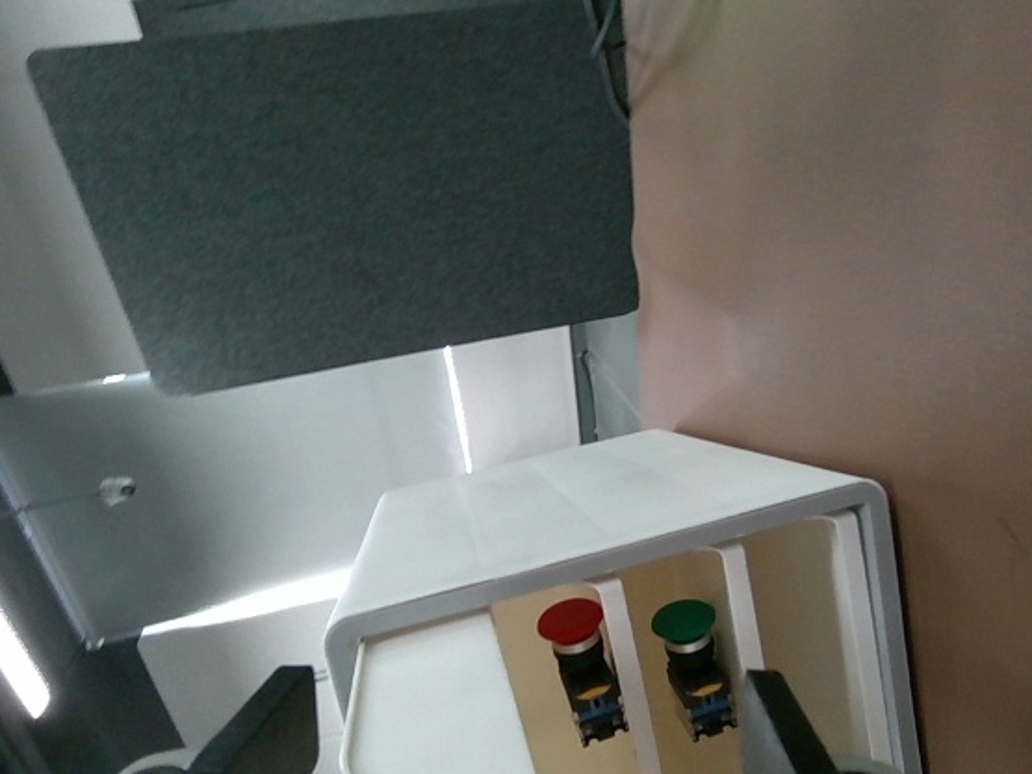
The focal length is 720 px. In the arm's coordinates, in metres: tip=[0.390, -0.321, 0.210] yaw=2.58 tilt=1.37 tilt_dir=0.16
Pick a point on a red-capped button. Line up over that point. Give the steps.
Red-capped button: pixel (570, 622)
Where the gripper would land: right of the image
Error right in the image: about -0.130 m
Error up in the image: about -0.200 m
Image right, in the arm's axes = (cos(yaw), sin(yaw)) = (cos(2.58), sin(2.58)) = (-0.846, 0.533)
Image up, in the arm's axes = (-sin(yaw), cos(yaw)) = (-0.533, -0.846)
Move = error right * image right + error up * image up = -0.130 * (-0.846, 0.533) + (-0.200) * (-0.533, -0.846) = (0.217, 0.100) m
Goal = tip + move = (0.390, -0.321) + (0.217, 0.100) = (0.607, -0.221) m
Distance to move = sqrt(0.217^2 + 0.100^2) = 0.239 m
Lined up to begin with (within 0.02 m)? 0.239 >= 0.02, so no
